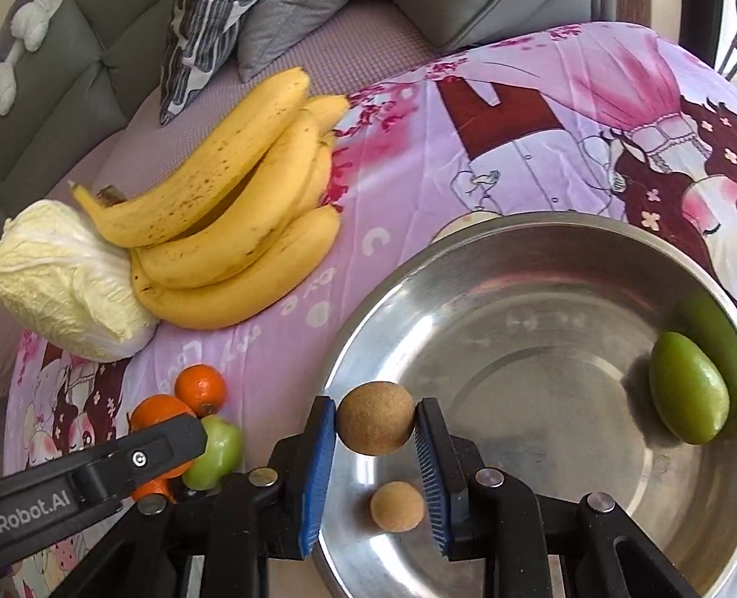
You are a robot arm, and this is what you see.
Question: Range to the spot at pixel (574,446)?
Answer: Around 15.2 centimeters

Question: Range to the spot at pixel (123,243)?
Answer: Around 21.6 centimeters

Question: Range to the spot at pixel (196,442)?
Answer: Around 13.2 centimeters

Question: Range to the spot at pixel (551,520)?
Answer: Around 6.5 centimeters

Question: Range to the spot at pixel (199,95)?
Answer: Around 46.8 centimeters

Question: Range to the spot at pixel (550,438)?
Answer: Around 15.9 centimeters

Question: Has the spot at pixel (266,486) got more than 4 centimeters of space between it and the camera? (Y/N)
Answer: Y

